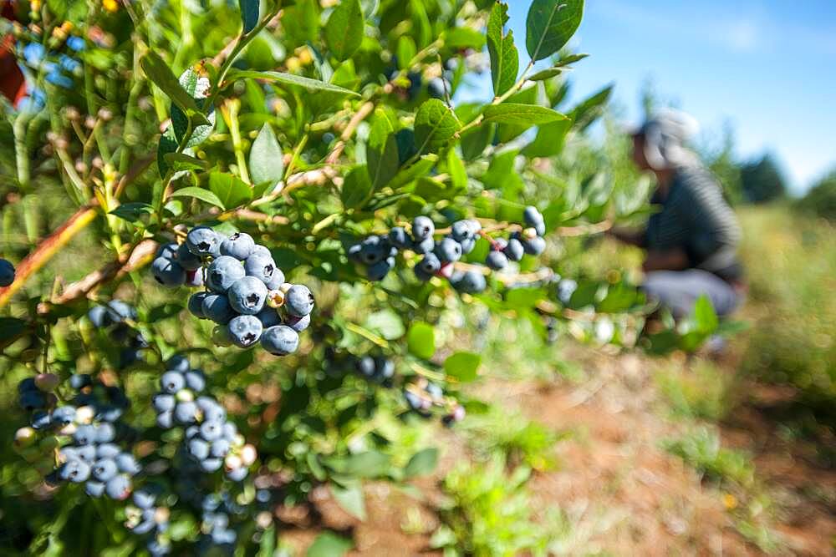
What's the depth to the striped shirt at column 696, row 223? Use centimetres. around 298.6 cm
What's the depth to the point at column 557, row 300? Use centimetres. around 109.9 cm
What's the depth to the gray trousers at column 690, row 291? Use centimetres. around 316.1 cm
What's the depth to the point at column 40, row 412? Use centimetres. around 95.7 cm
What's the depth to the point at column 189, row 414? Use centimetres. around 98.7 cm
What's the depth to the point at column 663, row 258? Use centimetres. around 313.3 cm
